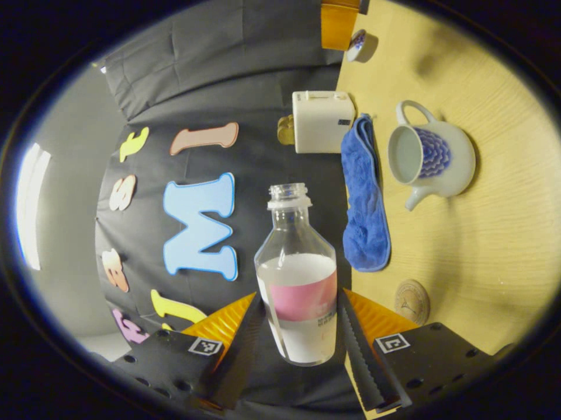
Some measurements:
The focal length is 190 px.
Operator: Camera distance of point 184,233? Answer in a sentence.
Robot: Measured from the camera, point 184,233 is 549 mm away.
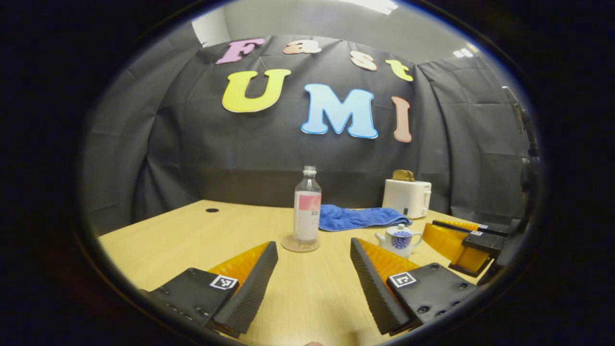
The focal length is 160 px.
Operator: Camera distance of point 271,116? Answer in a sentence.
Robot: Measured from the camera, point 271,116 is 643 mm away.
